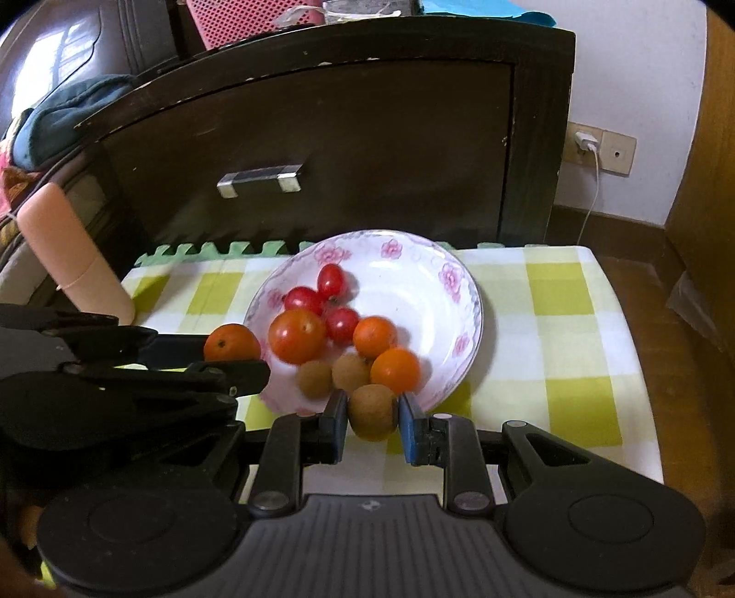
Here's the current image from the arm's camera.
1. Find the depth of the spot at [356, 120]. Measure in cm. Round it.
Its depth is about 25 centimeters.
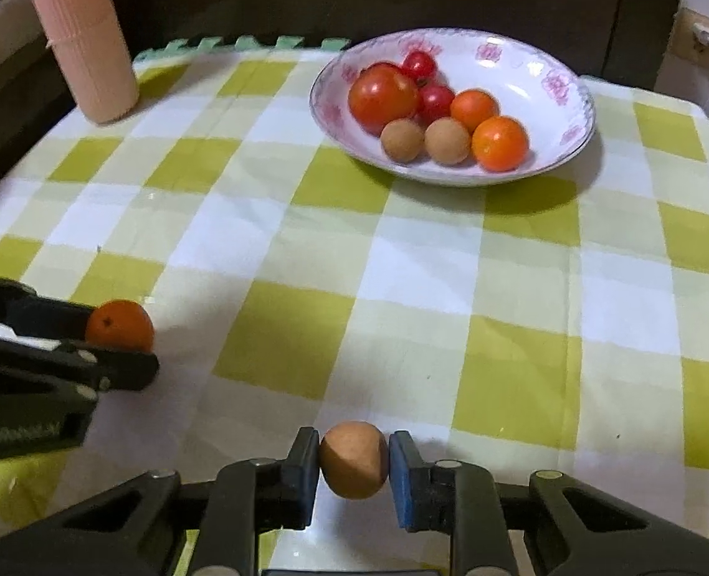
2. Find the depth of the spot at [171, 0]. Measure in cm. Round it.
Its depth is about 40 centimeters.
